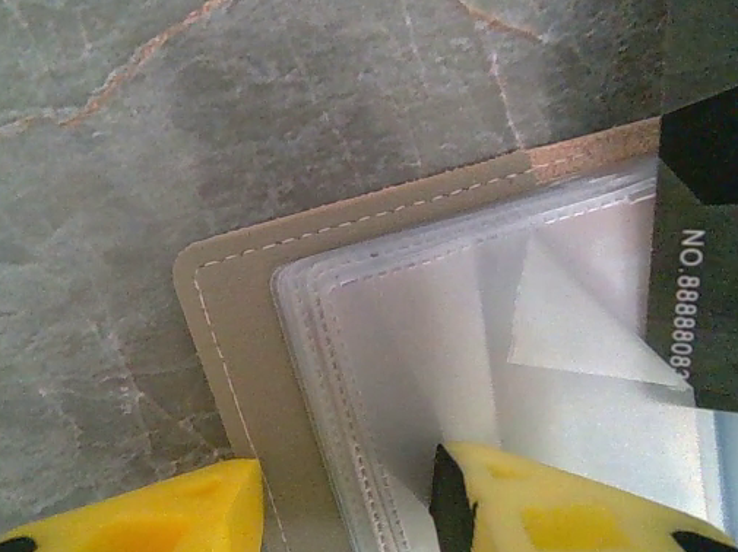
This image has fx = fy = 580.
Query: What is the depth value of the bare table at (100, 126) (millimeters)? Number only.
Result: 81
Query: Estimate how far from the lens the spot at pixel (395, 427) is. Use millimeters. Number only.
Result: 95
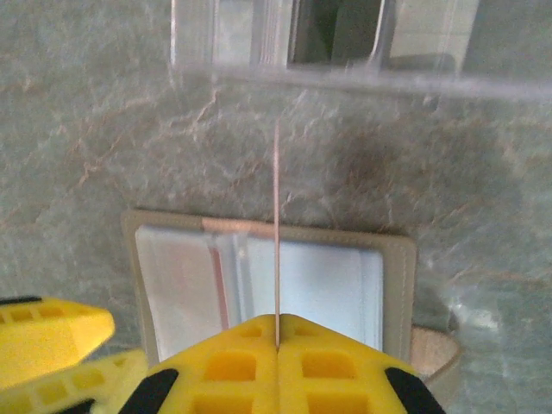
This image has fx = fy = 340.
Query: What is the depth value of the spot at pixel (42, 286) (millimeters)? Number only.
Result: 265
Query: Estimate how far from the lens the spot at pixel (310, 64) is. Use millimeters. Number only.
Result: 133
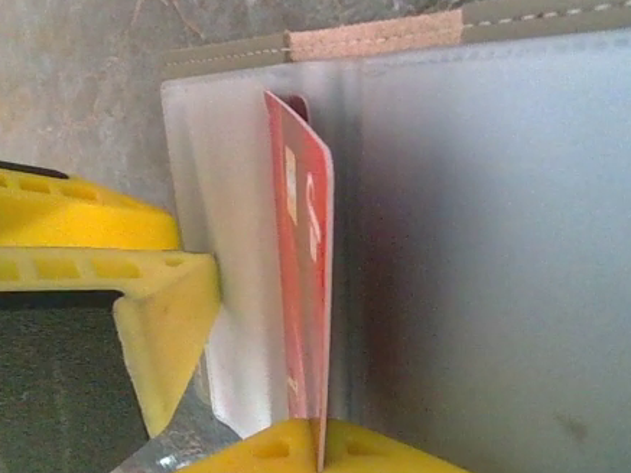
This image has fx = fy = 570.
Query: What is the depth value of the card holder at (605, 3) (millimeters)? Number only.
Result: 65
Query: Estimate how far from the lens the credit card at (308, 255) is. Use millimeters. Number only.
Result: 85
